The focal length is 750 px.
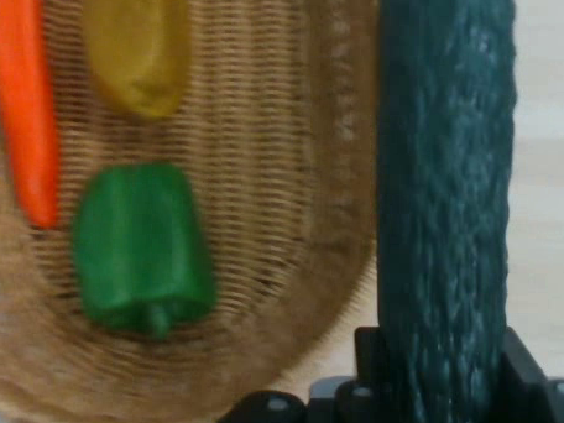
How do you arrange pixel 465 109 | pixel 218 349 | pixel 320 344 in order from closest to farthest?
pixel 465 109
pixel 320 344
pixel 218 349

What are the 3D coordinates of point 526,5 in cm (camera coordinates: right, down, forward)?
(14.3, -12.1, 44.0)

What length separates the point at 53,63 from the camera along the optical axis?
456 mm

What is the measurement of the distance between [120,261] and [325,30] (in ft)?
0.58

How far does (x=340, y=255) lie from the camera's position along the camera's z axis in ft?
1.35

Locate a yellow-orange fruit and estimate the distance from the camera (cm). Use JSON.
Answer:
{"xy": [136, 36], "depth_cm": 40.1}

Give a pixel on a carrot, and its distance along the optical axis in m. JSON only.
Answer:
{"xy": [16, 74], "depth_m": 0.421}

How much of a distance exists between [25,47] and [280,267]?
185 mm

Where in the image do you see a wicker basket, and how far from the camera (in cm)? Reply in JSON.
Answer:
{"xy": [286, 184], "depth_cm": 43.0}

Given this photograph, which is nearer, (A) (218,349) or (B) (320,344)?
(B) (320,344)

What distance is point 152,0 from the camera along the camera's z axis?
40.4 centimetres

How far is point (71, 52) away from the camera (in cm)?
45.7

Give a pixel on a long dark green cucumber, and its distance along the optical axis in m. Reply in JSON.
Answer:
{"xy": [448, 172], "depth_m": 0.145}

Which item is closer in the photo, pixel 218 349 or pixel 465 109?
pixel 465 109

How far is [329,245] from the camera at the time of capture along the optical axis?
1.366 feet

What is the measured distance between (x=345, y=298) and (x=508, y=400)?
0.20m

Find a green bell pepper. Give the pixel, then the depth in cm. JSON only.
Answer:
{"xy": [144, 249], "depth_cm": 36.8}

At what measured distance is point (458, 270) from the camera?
5.74 inches

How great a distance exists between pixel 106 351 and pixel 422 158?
0.31 meters

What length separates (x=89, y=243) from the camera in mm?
374

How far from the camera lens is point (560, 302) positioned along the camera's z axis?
15.83 inches

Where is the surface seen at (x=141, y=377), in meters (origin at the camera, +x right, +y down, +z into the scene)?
(-0.076, 0.091, 0.409)
